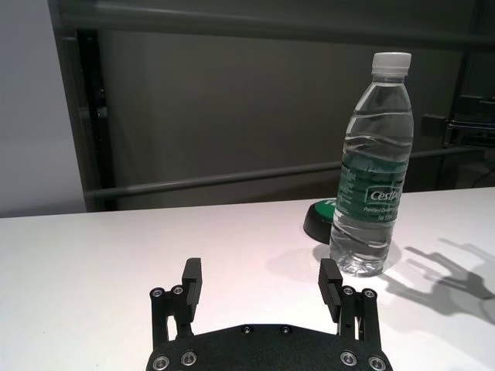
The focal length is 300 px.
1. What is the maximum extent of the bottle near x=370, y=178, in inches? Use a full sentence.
The physical length of the bottle near x=370, y=178 comes to roughly 8.5 in.
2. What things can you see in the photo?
There is a plastic bottle with a label, a round black and green object behind it, a table, and a dark panel with bars in the background.
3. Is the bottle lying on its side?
No, it's standing upright.
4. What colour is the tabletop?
The tabletop is white.
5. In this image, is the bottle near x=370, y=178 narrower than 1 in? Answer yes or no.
no
